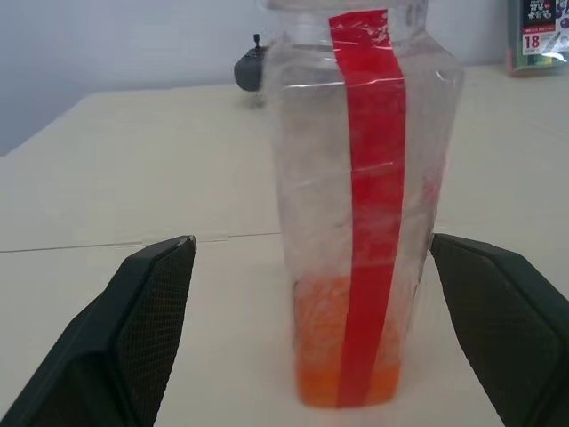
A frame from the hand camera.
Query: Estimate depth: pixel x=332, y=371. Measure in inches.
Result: 5.3 in
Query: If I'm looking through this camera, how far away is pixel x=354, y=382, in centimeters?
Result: 13.6 cm
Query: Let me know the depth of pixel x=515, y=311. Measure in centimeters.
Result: 6.6 cm
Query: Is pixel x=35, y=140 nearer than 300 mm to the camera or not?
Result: no
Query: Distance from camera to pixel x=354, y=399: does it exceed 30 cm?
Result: no
